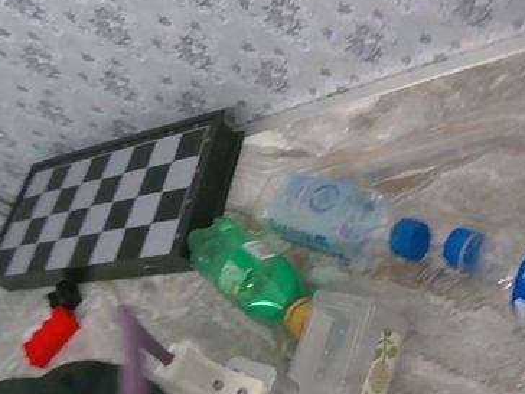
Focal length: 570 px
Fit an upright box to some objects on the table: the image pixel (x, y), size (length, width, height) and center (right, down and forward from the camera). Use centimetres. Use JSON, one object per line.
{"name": "clear plastic bottle", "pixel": [352, 222], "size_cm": [21.7, 6.3, 5.8], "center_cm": [5.1, 2.0, 49.3]}

